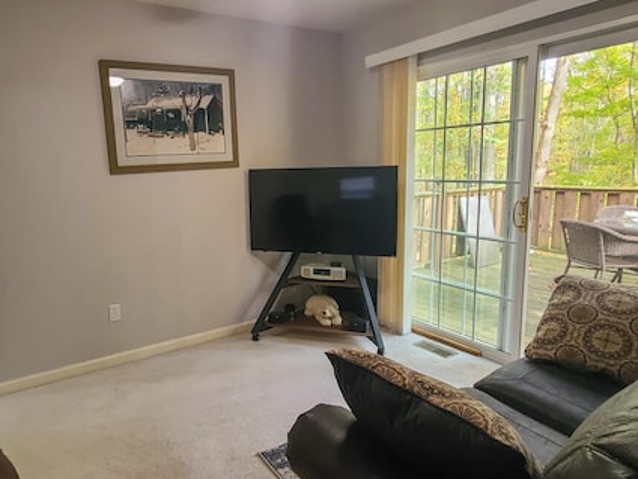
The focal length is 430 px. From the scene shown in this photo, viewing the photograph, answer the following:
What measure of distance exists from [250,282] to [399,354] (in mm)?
1262

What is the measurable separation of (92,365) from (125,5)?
2.42m

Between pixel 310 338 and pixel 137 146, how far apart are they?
194 centimetres

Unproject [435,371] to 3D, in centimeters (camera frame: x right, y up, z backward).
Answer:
(73, -85, -294)

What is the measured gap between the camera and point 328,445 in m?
1.09

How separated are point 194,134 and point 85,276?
1.25 metres

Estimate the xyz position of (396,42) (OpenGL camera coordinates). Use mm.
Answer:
(557, 1471, -3243)

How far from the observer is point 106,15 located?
254 centimetres

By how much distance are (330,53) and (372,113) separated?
67cm

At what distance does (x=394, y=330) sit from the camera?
358 cm

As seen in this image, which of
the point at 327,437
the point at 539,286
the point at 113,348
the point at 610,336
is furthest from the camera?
the point at 539,286

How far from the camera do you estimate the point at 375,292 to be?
3.71 metres

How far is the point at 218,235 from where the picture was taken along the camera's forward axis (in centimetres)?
325

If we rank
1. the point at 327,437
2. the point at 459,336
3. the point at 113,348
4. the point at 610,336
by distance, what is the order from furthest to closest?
the point at 459,336, the point at 113,348, the point at 610,336, the point at 327,437

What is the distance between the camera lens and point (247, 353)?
10.2 feet

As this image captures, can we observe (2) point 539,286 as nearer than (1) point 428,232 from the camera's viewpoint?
No

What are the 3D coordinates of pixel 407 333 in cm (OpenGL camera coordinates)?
(67, -74, -355)

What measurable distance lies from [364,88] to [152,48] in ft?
5.60

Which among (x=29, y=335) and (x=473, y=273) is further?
(x=473, y=273)

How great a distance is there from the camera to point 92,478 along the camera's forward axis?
5.96 feet

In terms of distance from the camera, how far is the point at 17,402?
2358 mm

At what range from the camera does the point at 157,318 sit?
3031mm

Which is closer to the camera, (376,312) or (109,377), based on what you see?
(109,377)
